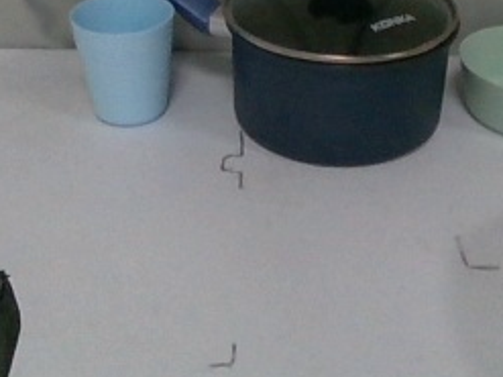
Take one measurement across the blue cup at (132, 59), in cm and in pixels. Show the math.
Actual span ~ 6.4 cm
Edge pixels: (82, 59), (170, 59)
Span in the image = 170 - 82 = 88 px
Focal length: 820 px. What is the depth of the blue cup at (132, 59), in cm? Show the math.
Distance = focal length * actual span / span in the image = 820 * 6.4 / 88 = 59.6 cm
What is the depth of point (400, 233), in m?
0.518
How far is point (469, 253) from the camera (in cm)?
50.0
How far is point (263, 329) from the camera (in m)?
0.447
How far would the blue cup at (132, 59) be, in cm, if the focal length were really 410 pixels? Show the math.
Distance = focal length * actual span / span in the image = 410 * 6.4 / 88 = 29.8 cm
